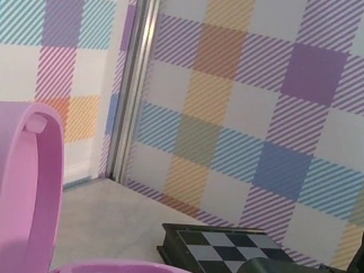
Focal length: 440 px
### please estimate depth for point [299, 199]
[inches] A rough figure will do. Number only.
32

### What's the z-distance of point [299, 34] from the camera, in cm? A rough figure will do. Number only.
79

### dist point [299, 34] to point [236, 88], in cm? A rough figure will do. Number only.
14

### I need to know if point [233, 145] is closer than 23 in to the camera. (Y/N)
N.

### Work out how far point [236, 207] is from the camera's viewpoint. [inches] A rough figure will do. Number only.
34

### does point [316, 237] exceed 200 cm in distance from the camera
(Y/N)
N.

